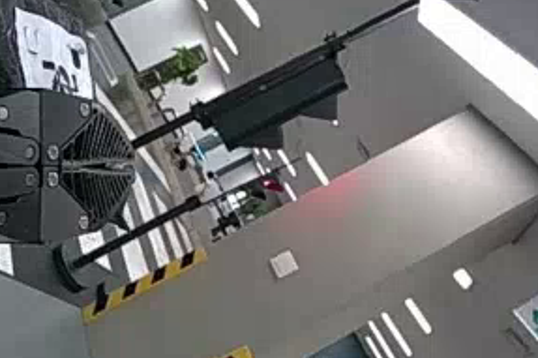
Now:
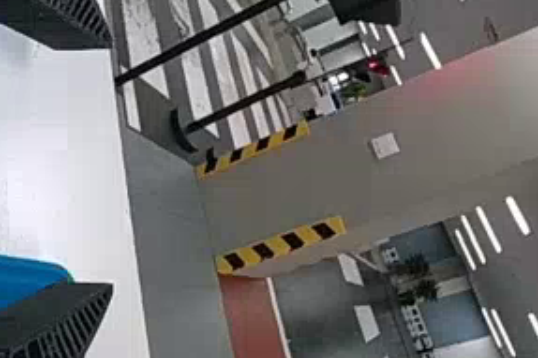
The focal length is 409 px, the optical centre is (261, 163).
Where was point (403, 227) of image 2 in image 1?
[314, 348]
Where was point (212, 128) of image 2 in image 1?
[104, 261]
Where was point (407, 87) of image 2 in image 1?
[298, 204]
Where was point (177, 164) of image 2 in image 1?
[59, 308]
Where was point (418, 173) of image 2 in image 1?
[319, 288]
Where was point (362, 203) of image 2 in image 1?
[268, 328]
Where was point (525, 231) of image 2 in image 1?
[427, 330]
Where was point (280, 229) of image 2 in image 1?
out of view
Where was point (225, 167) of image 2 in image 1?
[117, 305]
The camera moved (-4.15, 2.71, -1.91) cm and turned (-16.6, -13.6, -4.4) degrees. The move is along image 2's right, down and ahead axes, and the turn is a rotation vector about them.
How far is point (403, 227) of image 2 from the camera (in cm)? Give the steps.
In image 1: (314, 348)
Lens distortion: small
Corrected for the turn = (314, 348) rotated by (16.6, 13.6, 4.4) degrees = (399, 231)
Disparity in x = 399 − 403 = -4 px, too small to triangulate
Depth by eye ≈ 259.5 cm
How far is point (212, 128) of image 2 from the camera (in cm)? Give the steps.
In image 1: (104, 261)
Lens distortion: small
Corrected for the turn = (104, 261) rotated by (16.6, 13.6, 4.4) degrees = (209, 130)
Disparity in x = 209 − 212 = -3 px, too small to triangulate
Depth by eye ≈ 339.0 cm
